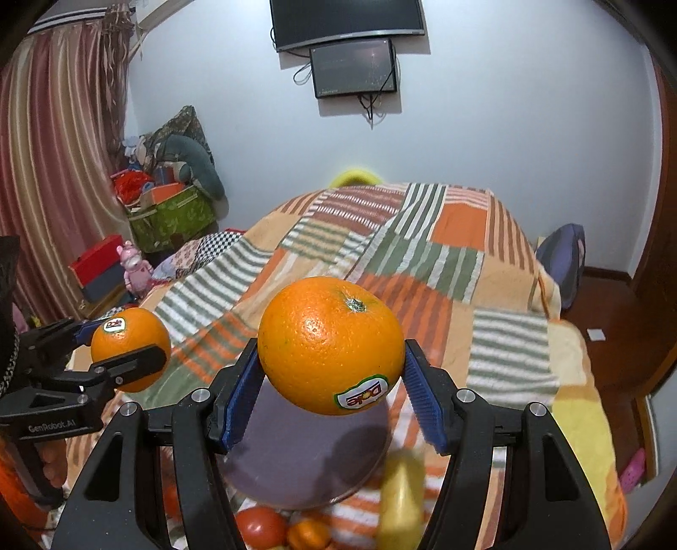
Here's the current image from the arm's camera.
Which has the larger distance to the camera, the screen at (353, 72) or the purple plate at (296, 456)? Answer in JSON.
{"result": "screen"}
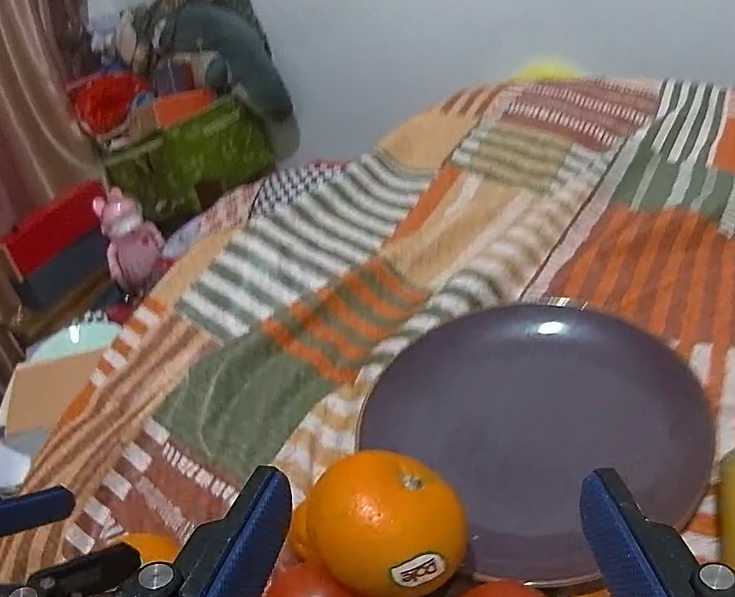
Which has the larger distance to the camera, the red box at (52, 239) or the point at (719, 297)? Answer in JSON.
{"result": "red box at (52, 239)"}
